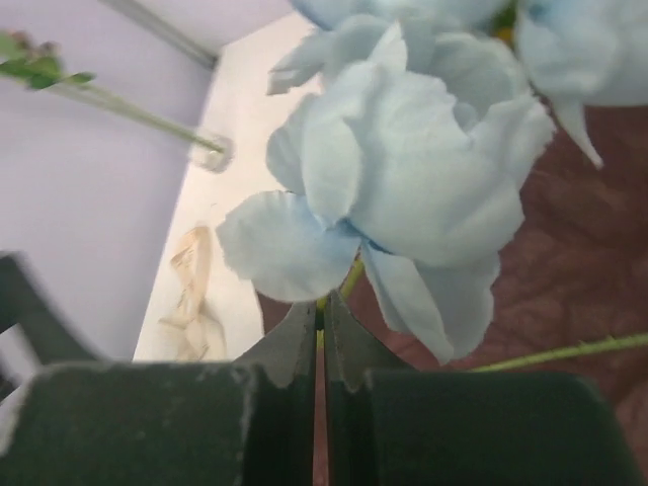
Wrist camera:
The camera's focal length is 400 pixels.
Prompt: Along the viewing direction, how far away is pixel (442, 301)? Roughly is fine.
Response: around 9 cm

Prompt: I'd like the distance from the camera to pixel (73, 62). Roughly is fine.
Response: around 72 cm

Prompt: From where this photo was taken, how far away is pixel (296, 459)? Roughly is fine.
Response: around 6 cm

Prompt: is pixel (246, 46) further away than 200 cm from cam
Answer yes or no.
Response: no

